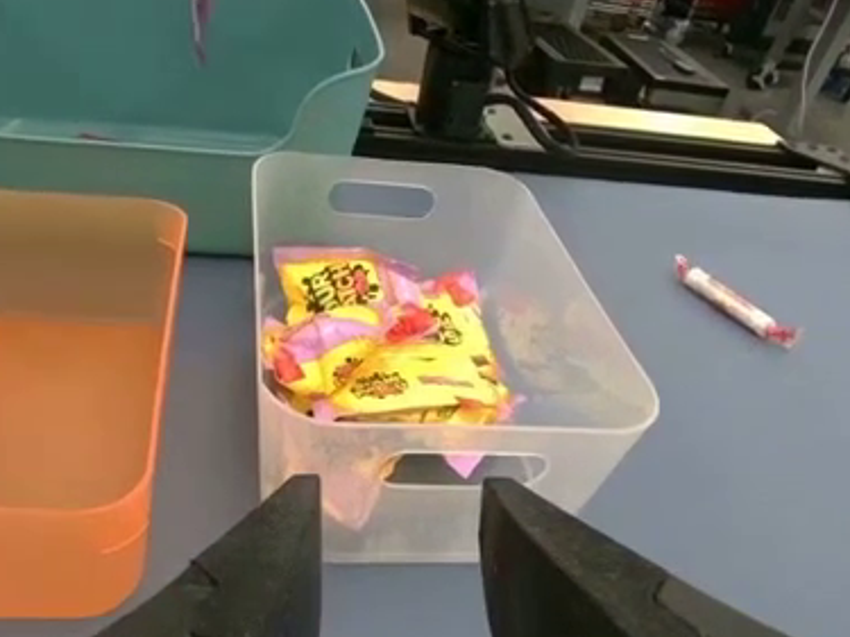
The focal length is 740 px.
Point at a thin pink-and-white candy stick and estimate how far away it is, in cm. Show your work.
Location: (703, 284)
Edge pixels: (675, 266), (794, 342)
Apparent size = sqrt((794 - 675)**2 + (342 - 266)**2) = 141 px
True size ~ 8.6 cm
Distance from the camera = focal length * true size / apparent size = 740 * 8.6 / 141 = 45.1 cm
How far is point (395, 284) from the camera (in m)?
0.375
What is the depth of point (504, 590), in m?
0.093
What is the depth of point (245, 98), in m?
0.523
